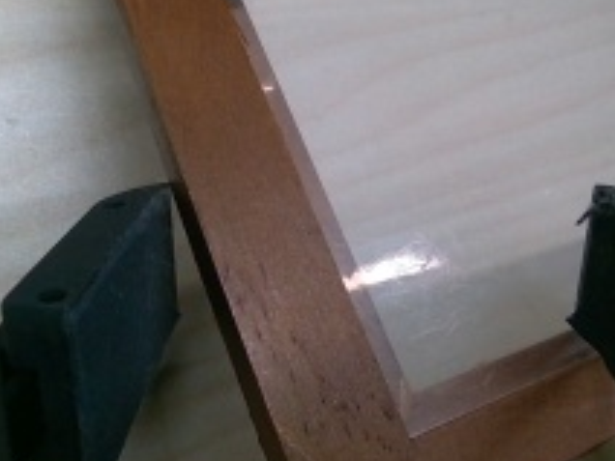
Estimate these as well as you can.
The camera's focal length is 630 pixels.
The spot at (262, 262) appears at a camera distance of 0.087 m.
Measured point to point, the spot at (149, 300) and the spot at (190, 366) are 0.038 m apart.
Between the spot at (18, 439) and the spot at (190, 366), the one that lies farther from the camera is the spot at (190, 366).
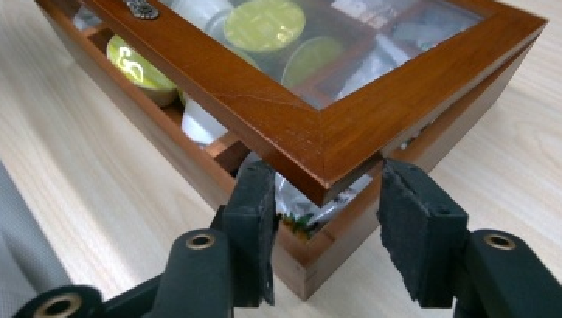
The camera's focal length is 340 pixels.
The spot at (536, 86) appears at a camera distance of 0.237 m.
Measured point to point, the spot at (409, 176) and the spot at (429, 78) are 0.062 m apart.
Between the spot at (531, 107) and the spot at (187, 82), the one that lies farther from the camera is the spot at (531, 107).
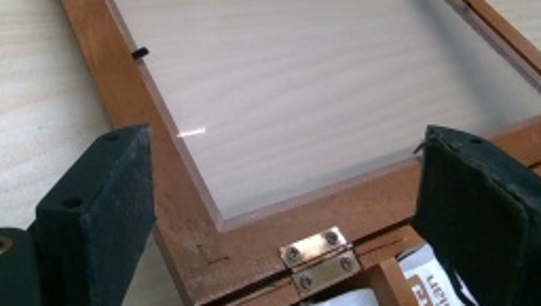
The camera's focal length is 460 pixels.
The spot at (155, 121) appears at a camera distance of 0.157 m.
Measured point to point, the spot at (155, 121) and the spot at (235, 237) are 0.050 m apart.
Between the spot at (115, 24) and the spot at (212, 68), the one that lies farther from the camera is the spot at (212, 68).
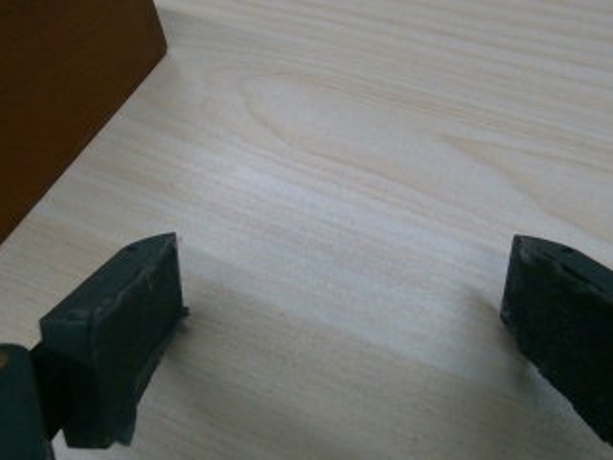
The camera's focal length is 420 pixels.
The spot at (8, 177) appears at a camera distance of 0.107 m.
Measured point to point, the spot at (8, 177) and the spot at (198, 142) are 0.051 m apart.
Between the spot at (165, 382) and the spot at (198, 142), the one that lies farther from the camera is the spot at (198, 142).
